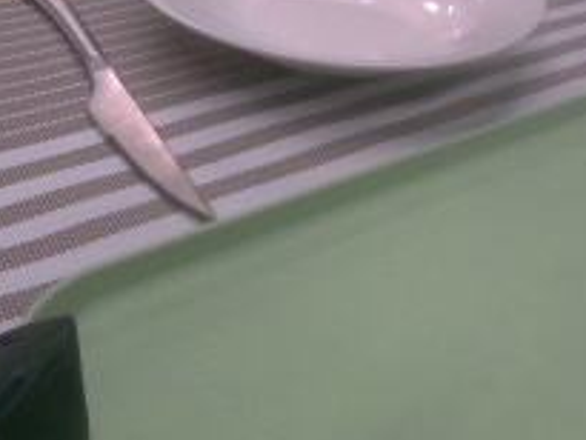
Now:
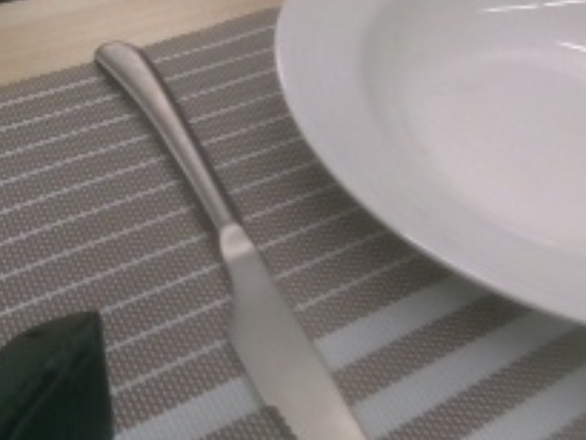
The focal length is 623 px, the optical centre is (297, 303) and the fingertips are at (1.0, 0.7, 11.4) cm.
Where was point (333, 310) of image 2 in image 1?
[162, 100]
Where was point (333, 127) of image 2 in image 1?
out of view
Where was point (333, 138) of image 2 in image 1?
out of view
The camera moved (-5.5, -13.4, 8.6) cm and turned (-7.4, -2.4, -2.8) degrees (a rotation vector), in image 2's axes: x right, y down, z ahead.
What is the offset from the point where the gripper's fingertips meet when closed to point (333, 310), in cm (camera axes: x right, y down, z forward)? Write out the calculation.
In image 1: (162, 100)
Lens distortion: small
Corrected for the turn = (162, 100) rotated by (7.4, 2.4, 2.8) degrees = (195, 2)
Shift in y = 2 - 310 = -308 px
Pixels from centre = 2 - 303 = -301 px
Depth = (focal length × move down - pixels from centre × move ahead) / shift = (623 × (-13.4) - (-301) × 8.6) / (-308) = (-8348.2 - (-2588.6)) / (-308) = -5759.6 / (-308) = 18.7 cm
Right of the camera = (x - centre x) × depth / focal length = (333 - 297) × 18.7 / 623 = 1.1 cm
Down from the camera = (y - centre y) × depth / focal length = (310 - 303) × 18.7 / 623 = 0.2 cm
Offset = (right, down, depth) - fingertips = (1.1, 0.2, 18.7) - (1.0, 0.7, 11.4) = (0.1, -0.5, 7.3) cm
Between the fingers? no
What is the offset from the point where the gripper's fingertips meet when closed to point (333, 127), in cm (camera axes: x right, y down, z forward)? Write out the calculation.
In image 1: out of view, so can't triangulate
Depth by eye ≈ 18.4 cm
Right of the camera = (x - centre x) × depth / focal length = (333 - 297) × 18.4 / 623 = 1.1 cm
Down from the camera = (y - centre y) × depth / focal length = (127 - 303) × 18.4 / 623 = -5.2 cm
Offset = (right, down, depth) - fingertips = (1.1, -5.2, 18.4) - (1.0, 0.7, 11.4) = (0.1, -5.9, 7.0) cm
Between the fingers? no
